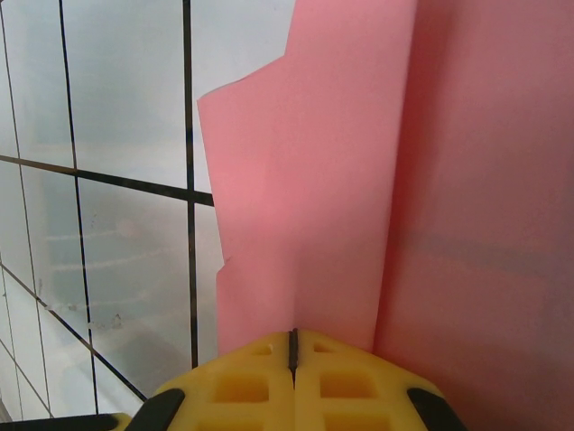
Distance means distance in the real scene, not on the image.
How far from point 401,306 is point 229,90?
0.072m

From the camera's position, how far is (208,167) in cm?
11.0

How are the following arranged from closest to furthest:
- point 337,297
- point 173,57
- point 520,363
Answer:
point 520,363 < point 337,297 < point 173,57

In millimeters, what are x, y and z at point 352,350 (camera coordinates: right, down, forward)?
(14, 29, 77)

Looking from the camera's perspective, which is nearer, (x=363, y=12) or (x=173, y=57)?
(x=363, y=12)

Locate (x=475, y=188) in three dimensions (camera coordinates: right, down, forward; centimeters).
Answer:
(3.3, -0.5, 6.3)

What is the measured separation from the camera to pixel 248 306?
4.18 inches

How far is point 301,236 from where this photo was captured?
0.089 m

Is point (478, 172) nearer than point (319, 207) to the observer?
Yes

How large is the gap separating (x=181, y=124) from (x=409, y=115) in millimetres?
76

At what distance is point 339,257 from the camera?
83 mm

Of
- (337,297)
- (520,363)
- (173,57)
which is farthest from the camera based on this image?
(173,57)

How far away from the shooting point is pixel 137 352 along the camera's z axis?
0.162m

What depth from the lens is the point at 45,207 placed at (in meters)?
0.220

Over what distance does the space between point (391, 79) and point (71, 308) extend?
22.5cm

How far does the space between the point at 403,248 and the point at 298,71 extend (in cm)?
4.7

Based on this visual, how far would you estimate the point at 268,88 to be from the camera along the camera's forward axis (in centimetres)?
9.0

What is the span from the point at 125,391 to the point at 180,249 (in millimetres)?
101

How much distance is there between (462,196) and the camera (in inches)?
2.53

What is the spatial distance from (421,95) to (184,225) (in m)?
0.087

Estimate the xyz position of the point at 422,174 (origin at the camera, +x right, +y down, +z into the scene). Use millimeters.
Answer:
(26, -8, 68)

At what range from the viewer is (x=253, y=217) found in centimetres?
10.0

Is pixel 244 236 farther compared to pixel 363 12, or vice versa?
pixel 244 236
